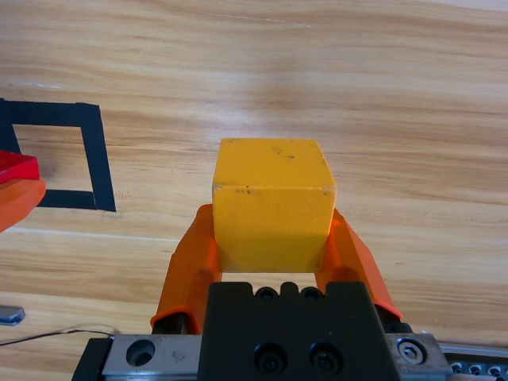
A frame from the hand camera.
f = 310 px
Width-wise, the yellow cube comes in at 43 millimetres.
